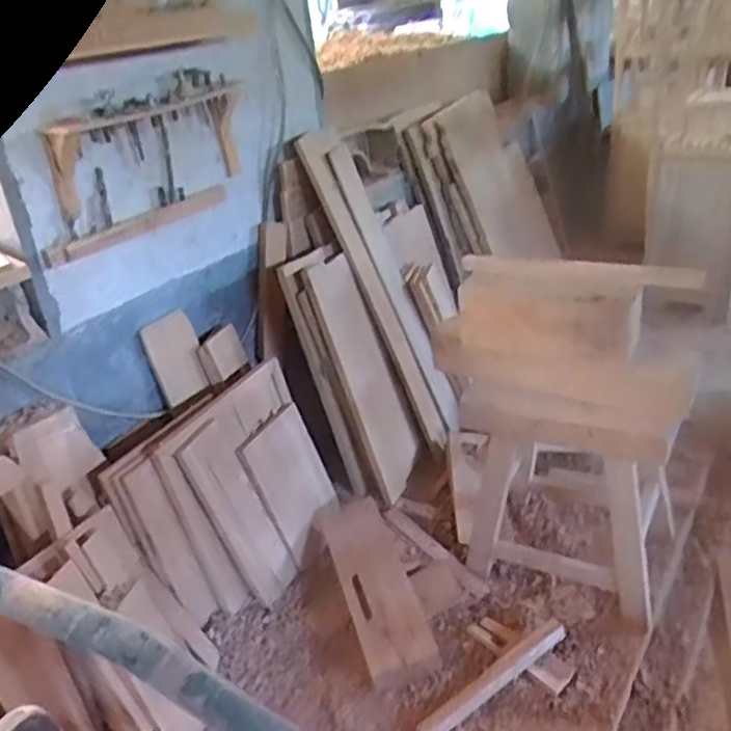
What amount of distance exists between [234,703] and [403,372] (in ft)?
5.708

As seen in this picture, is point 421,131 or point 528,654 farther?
point 421,131

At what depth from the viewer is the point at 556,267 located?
1.406 metres

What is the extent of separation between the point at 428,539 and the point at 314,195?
95.7 cm

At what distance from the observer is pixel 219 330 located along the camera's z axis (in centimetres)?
181.5

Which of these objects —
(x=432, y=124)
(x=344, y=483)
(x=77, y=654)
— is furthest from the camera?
(x=432, y=124)

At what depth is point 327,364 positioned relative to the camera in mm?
1894

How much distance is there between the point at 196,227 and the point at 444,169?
3.047ft

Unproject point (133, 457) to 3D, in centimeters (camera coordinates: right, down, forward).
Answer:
(-49.4, 19.6, 151.8)

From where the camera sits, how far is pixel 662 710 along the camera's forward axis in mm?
1491

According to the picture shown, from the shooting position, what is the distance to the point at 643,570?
1726 mm

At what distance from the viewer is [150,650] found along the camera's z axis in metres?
0.430

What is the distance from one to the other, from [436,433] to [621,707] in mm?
938

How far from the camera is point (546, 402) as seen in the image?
60.30 inches

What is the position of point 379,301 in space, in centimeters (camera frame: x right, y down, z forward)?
(4.0, -18.4, 204.9)

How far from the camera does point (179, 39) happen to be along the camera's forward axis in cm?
151.6

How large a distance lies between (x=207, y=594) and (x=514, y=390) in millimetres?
867

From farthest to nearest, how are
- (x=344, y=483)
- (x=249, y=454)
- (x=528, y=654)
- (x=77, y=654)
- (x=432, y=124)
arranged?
1. (x=432, y=124)
2. (x=344, y=483)
3. (x=249, y=454)
4. (x=528, y=654)
5. (x=77, y=654)

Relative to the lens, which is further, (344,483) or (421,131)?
(421,131)

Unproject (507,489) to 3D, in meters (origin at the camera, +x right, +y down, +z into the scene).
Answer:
(0.377, 0.330, 1.897)

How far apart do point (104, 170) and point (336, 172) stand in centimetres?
66.0

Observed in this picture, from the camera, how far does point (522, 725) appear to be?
4.722 feet

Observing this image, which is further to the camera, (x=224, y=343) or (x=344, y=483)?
(x=344, y=483)
